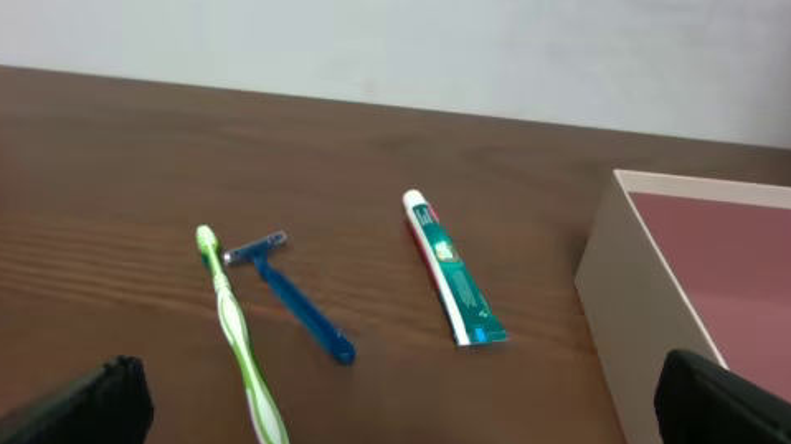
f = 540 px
You're looking through the wrist camera. How would you move to aim straight at the toothbrush, in mm?
58 left, then 139 down

Is the toothpaste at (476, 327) further left than the gripper is? (Y/N)
N

Which way is the blue razor, left or right of the gripper jaws?
left

Distance from the jaw tips to the toothbrush along the approach axis, in mm? Leave out the unit.
109

